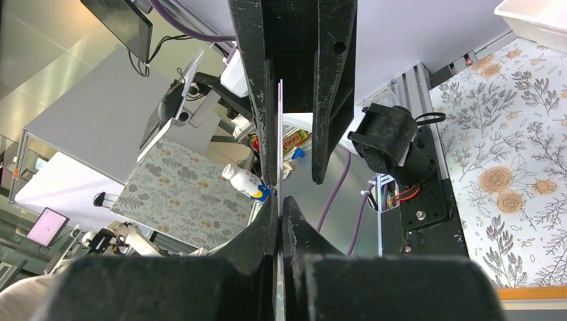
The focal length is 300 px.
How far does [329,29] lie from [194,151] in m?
2.394

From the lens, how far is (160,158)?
2.202 metres

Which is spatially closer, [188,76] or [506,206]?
[506,206]

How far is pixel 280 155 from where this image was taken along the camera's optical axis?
0.181 m

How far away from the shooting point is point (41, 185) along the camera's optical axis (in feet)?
8.588

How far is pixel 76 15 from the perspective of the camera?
8.243 feet

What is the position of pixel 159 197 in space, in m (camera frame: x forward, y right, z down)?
(2.067, -0.853, 0.257)

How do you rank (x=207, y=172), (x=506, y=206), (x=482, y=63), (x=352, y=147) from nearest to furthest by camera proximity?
1. (x=506, y=206)
2. (x=352, y=147)
3. (x=482, y=63)
4. (x=207, y=172)

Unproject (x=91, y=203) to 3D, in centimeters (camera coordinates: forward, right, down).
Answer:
(273.3, -176.2, 39.4)

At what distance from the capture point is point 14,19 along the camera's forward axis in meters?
2.547

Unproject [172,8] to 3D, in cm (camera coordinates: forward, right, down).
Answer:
(66.8, -24.6, -33.9)

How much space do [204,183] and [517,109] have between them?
209.0 centimetres

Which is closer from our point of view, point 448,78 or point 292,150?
point 448,78

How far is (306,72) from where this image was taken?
0.208 meters

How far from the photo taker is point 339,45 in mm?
177

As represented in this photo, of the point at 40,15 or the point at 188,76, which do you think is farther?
the point at 40,15

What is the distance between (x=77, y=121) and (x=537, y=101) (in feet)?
7.423

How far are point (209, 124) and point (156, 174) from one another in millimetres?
718

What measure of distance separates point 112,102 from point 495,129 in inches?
89.04

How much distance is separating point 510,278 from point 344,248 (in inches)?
10.15

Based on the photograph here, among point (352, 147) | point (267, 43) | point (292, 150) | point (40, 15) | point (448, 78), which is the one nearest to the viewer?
point (267, 43)

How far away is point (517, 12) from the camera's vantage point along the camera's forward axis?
487 mm

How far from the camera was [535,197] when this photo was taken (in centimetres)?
35.2
